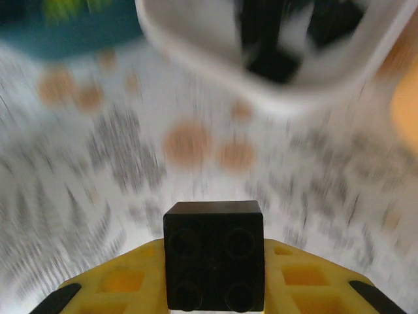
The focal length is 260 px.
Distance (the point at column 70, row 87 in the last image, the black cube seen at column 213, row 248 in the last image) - 23.7 centimeters
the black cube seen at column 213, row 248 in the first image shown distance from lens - 7.2 centimeters
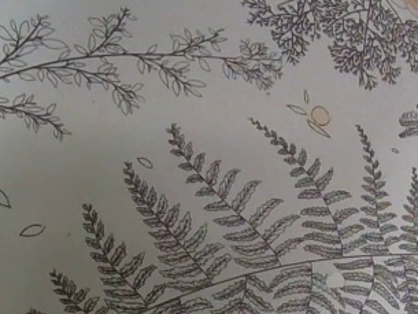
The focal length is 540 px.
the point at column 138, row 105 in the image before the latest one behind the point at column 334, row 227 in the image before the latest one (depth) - 4.3 centimeters
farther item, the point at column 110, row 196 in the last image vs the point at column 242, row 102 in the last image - The point at column 242, row 102 in the last image
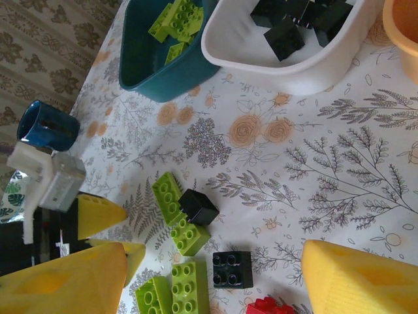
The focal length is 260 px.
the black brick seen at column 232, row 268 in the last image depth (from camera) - 22.9 centimeters
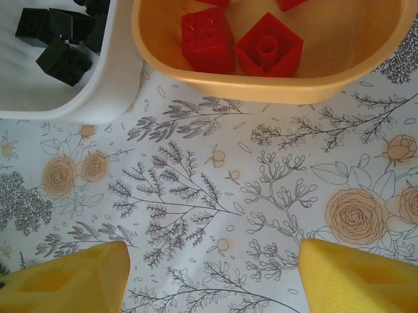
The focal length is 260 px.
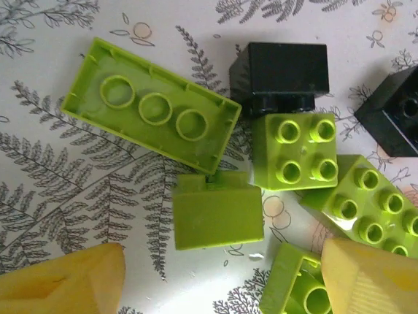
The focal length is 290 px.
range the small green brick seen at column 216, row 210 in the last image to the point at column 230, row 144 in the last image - 4.1 centimeters
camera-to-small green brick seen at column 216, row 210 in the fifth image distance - 9.9 centimeters
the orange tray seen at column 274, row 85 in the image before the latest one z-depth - 13.7 centimeters
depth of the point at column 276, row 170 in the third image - 25.8 centimeters
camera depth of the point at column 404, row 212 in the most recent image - 12.5 centimeters
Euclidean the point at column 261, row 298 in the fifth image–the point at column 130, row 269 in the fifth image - 6.1 centimeters
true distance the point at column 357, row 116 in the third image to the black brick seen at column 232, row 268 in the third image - 17.9 centimeters
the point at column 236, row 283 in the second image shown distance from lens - 16.3 centimeters
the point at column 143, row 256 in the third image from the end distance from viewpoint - 26.4 centimeters
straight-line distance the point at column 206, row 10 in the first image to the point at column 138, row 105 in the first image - 10.4 centimeters
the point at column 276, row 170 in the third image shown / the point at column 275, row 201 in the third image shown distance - 3.2 centimeters
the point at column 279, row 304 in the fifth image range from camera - 11.9 centimeters
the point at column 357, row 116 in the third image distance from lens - 22.9 centimeters
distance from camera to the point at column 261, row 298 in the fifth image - 13.2 centimeters
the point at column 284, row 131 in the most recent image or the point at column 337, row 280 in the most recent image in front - The point at column 337, row 280 in the most recent image
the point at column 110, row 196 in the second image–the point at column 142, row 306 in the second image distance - 3.3 centimeters
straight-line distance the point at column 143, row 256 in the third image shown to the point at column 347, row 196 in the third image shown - 20.4 centimeters
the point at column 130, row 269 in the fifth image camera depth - 12.4 centimeters
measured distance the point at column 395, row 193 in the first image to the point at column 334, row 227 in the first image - 5.0 centimeters
